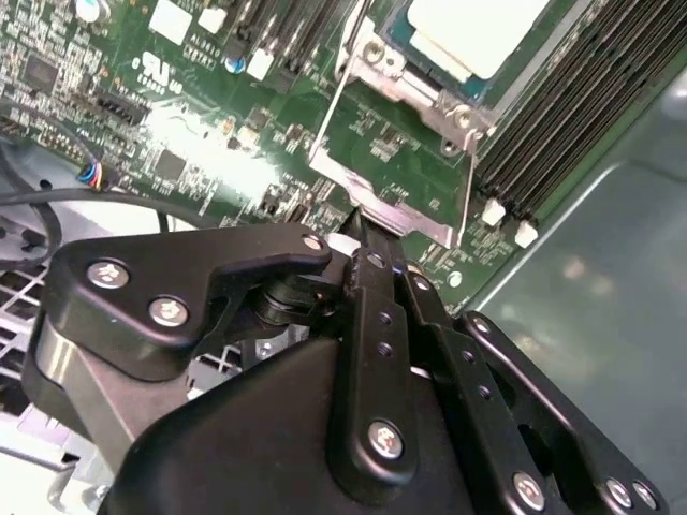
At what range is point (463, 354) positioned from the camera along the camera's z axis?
0.098 metres

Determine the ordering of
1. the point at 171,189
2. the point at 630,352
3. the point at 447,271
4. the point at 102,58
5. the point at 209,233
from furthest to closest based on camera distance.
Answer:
the point at 447,271
the point at 171,189
the point at 102,58
the point at 630,352
the point at 209,233

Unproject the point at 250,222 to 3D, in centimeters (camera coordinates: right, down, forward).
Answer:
(-4.4, -1.5, 20.6)

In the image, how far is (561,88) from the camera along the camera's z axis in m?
0.181

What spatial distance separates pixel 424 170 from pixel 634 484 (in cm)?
14.2

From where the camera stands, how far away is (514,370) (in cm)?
11.0

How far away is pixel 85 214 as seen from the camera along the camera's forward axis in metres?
0.214

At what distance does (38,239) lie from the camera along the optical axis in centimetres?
22.3

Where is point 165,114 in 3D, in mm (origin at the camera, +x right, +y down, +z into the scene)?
(-75, -60, 181)

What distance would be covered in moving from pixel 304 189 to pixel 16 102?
126 millimetres

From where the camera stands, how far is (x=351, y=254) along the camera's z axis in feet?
0.442

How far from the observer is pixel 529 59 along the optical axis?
0.174 m

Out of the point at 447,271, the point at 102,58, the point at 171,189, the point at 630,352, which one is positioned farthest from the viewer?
the point at 447,271

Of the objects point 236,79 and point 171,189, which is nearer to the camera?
point 236,79

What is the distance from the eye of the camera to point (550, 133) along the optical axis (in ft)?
0.623

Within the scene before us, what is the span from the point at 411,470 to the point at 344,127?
15.3cm

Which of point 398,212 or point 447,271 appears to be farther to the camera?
point 447,271

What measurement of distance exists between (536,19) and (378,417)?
17.0cm

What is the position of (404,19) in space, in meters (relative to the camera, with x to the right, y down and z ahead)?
(0.024, -0.091, 0.164)

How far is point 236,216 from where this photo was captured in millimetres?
204

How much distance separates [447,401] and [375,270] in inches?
1.78

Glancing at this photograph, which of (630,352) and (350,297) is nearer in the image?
(350,297)

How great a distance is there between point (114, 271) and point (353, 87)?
13.7 centimetres
